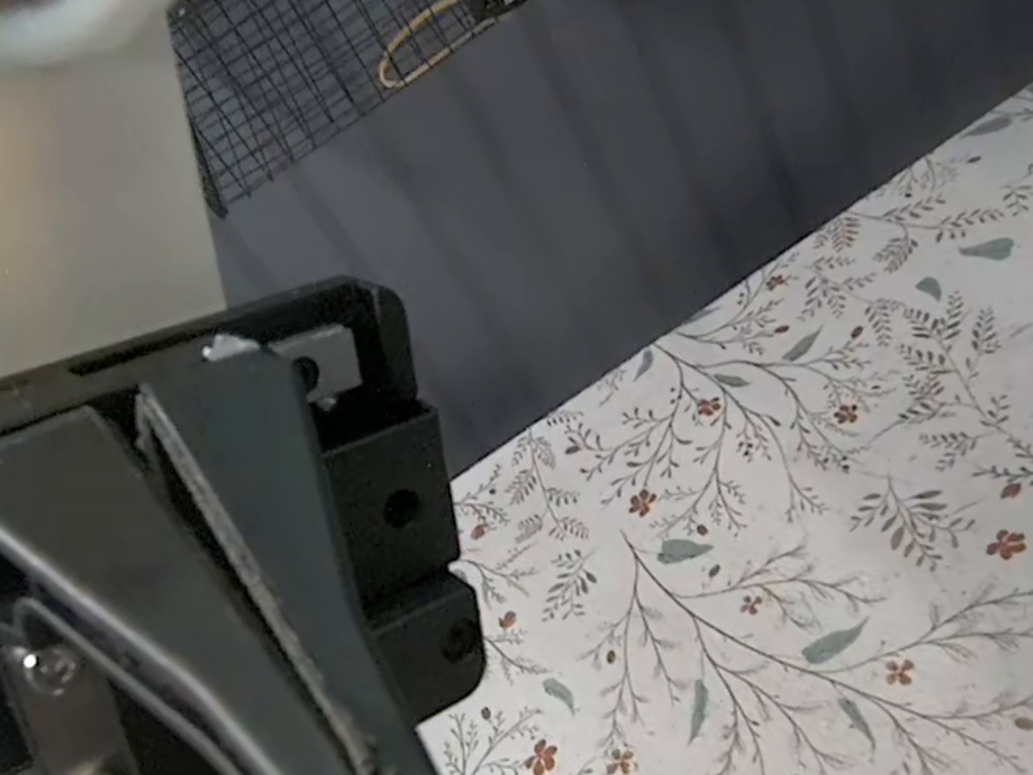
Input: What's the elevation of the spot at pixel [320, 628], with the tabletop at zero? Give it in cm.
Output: 36.1 cm.
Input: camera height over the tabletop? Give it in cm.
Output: 42.6 cm.
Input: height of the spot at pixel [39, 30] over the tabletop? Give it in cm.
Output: 41.1 cm.
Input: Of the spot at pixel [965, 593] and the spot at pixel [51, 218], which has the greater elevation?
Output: The spot at pixel [51, 218].
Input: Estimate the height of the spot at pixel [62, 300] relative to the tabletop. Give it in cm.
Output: 38.1 cm.
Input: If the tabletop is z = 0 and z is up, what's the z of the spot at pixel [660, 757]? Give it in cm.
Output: 0.0 cm.
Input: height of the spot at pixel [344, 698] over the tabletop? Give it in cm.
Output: 36.0 cm.
